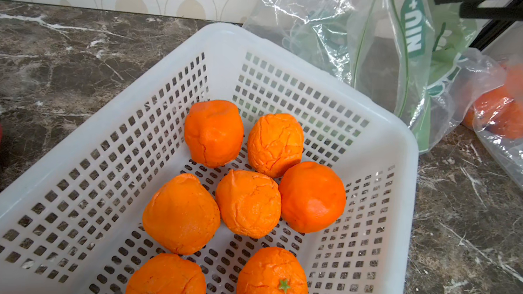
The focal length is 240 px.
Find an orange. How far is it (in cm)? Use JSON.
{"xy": [271, 279], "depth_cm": 20.1}
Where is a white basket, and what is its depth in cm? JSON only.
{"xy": [52, 248], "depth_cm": 18.8}
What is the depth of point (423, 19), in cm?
28.4
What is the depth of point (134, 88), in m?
0.209
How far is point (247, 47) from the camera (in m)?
0.278
